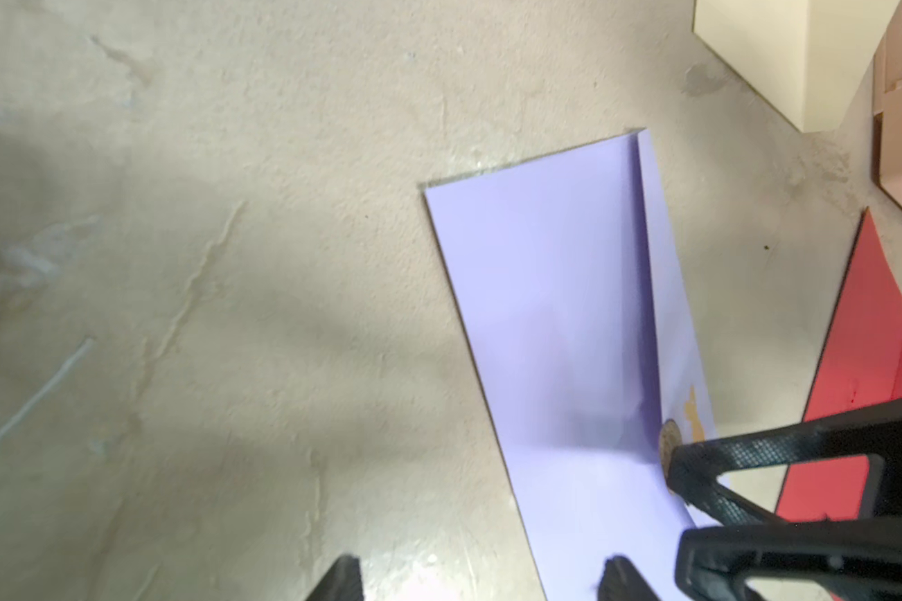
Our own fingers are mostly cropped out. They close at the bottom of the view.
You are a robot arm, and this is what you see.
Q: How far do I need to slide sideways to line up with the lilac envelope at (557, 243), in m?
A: It's 0.024 meters to the right.
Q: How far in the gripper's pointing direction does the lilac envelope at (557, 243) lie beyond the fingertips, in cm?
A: 9.0 centimeters from the fingertips.
